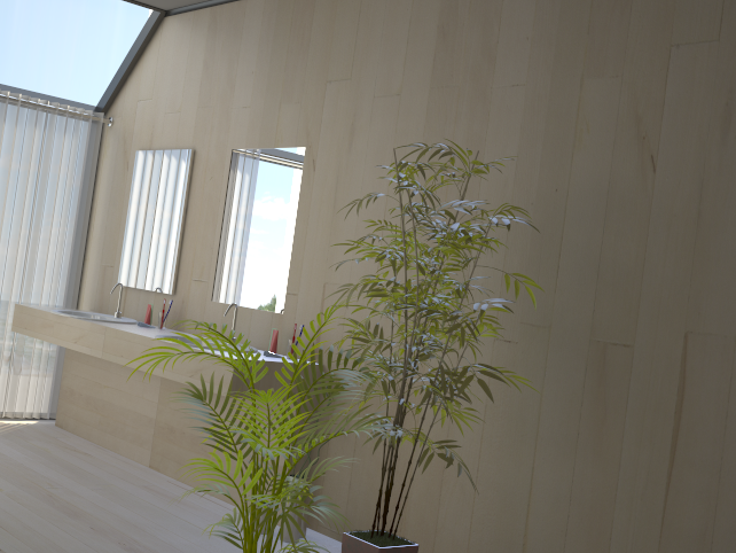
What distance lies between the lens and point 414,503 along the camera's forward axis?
4.40m

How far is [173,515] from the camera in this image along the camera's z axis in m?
4.71

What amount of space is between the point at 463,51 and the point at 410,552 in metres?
2.13

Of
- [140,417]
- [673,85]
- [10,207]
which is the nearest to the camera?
[673,85]

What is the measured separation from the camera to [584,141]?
397 cm

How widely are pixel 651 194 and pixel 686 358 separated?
598 millimetres

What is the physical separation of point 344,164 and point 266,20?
45.4 inches

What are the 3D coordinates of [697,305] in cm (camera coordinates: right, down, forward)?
(112, 10, 357)

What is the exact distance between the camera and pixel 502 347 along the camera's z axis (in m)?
4.15

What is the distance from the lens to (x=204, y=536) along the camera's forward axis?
14.5 feet

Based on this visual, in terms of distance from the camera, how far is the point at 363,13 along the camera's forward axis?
196 inches

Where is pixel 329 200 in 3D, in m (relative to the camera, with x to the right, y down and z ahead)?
(-0.19, -0.38, 5.01)

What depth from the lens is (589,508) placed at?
379cm

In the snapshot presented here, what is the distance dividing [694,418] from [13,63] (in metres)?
14.6

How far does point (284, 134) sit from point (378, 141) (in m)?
0.73

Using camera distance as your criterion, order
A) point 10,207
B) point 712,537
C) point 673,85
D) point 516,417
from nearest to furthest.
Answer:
point 712,537 < point 673,85 < point 516,417 < point 10,207

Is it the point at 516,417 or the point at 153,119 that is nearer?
the point at 516,417

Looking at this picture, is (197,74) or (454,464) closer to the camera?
(454,464)

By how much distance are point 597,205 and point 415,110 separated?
1105mm

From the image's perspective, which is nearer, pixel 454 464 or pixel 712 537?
pixel 712 537

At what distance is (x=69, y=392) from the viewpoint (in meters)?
6.48

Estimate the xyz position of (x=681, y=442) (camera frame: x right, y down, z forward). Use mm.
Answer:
(1056, 558, 3561)

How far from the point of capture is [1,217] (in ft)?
20.5
